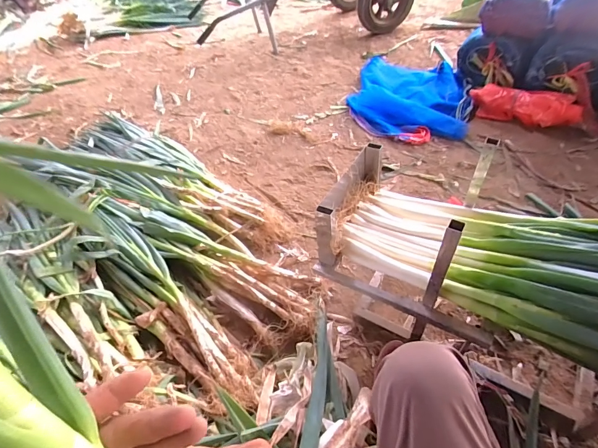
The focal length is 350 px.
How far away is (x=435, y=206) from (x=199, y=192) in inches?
27.11

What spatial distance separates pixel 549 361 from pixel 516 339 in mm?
70

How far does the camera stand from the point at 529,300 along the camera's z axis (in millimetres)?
603

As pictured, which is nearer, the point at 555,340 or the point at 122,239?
the point at 555,340

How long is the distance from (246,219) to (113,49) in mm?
1779

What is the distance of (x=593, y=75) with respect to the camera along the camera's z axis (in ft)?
3.774

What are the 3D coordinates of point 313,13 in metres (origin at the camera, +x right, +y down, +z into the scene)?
(0.092, -1.334, 2.225)

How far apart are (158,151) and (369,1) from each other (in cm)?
133.4

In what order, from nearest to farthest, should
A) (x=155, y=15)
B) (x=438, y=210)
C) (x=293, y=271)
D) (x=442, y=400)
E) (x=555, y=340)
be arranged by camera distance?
(x=442, y=400) < (x=555, y=340) < (x=438, y=210) < (x=293, y=271) < (x=155, y=15)

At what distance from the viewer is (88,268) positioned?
0.879 m

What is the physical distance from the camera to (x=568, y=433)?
644 mm

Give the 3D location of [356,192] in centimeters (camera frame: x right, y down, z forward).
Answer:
(13.7, -7.5, 83.3)

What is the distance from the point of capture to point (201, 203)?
1.075 metres

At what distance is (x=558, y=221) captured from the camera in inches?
26.35

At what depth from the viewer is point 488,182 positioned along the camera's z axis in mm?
1114

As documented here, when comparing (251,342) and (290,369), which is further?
(251,342)

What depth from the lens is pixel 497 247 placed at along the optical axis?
684mm

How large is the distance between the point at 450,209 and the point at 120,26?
2.374m

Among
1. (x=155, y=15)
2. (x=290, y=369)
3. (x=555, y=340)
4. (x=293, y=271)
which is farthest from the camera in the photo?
(x=155, y=15)

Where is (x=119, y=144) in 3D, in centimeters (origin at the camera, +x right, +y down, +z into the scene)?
(-62.2, -27.5, 122.0)

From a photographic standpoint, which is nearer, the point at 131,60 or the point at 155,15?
the point at 131,60

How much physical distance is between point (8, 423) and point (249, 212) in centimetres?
88.7

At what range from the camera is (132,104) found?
1704mm
